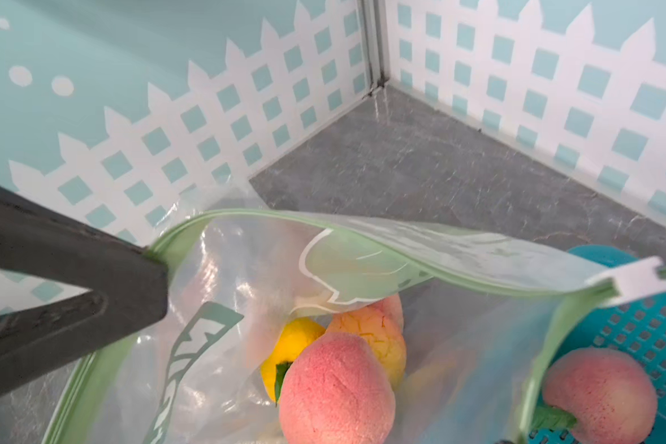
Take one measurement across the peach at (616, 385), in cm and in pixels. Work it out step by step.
Actual span ~ 5.8 cm
Edges: (577, 419), (640, 366)
Apparent span = sqrt((640 - 577)**2 + (419 - 366)**2) = 82 px
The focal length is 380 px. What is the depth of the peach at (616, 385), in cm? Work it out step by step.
Depth = focal length * actual span / apparent span = 380 * 5.8 / 82 = 26.9 cm
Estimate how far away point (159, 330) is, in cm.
12.4
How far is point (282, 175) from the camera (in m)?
0.573
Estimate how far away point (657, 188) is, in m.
0.437
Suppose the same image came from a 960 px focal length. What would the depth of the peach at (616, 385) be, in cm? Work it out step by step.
Depth = focal length * actual span / apparent span = 960 * 5.8 / 82 = 67.9 cm
